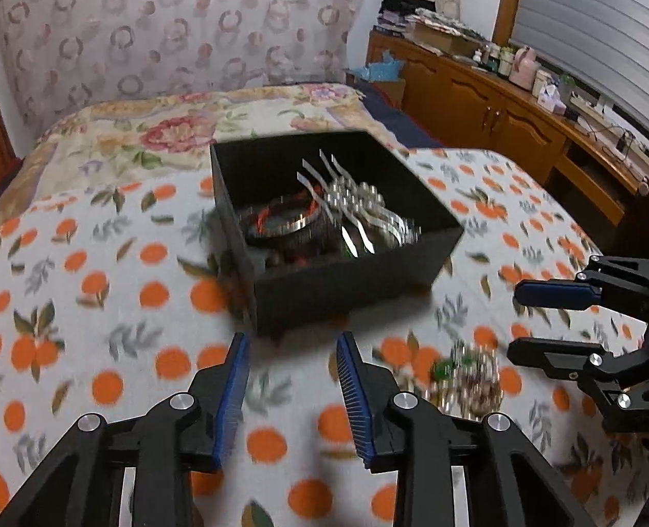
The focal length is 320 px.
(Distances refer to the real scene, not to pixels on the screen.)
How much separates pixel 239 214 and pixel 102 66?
1900mm

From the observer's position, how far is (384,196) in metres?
0.24

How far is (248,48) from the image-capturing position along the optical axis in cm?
158.2

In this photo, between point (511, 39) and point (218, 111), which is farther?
point (511, 39)

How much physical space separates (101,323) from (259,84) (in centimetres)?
205.4

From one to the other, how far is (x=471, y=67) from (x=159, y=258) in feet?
5.72

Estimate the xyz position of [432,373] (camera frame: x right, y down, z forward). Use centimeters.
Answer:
(6.5, 6.4, 17.2)

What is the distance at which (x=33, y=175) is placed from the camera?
1.914 feet

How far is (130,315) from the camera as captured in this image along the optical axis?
0.17 meters

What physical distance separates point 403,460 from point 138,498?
6.1 centimetres

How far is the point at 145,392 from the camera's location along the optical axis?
0.455 ft

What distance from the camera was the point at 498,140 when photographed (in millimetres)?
1263

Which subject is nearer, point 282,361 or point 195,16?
point 282,361

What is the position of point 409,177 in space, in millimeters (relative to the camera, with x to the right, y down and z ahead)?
(61, -61, 213)

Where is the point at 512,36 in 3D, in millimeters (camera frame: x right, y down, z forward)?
(1189, -1360, 1293)

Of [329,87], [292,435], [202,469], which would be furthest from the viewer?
[329,87]

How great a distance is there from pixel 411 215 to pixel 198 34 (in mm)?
1915

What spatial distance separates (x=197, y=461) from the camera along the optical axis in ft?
0.21

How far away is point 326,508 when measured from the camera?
4.61 inches

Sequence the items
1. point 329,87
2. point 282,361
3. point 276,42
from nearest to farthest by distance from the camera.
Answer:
point 282,361, point 329,87, point 276,42

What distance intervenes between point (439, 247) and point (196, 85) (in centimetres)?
199.6

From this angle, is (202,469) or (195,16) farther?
(195,16)

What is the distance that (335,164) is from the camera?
9.72 inches
